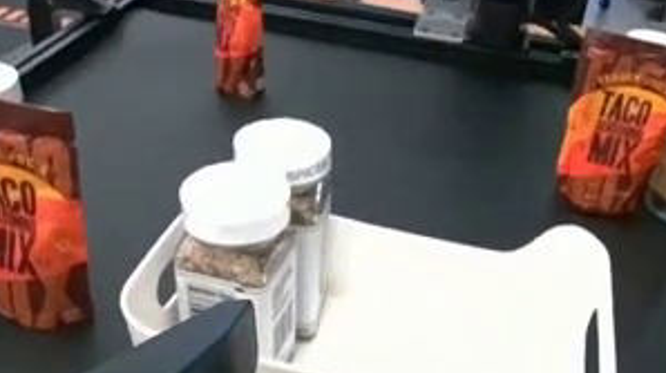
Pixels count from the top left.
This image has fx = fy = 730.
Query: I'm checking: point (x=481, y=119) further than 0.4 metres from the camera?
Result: Yes
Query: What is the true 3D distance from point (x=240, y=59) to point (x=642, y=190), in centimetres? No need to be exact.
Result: 33 centimetres
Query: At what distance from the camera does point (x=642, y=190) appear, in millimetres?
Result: 509 millimetres
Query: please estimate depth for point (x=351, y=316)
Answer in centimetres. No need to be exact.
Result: 39 centimetres
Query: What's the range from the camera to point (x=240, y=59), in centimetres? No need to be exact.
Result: 61 centimetres
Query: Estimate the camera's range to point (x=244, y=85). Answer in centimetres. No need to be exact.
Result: 62 centimetres
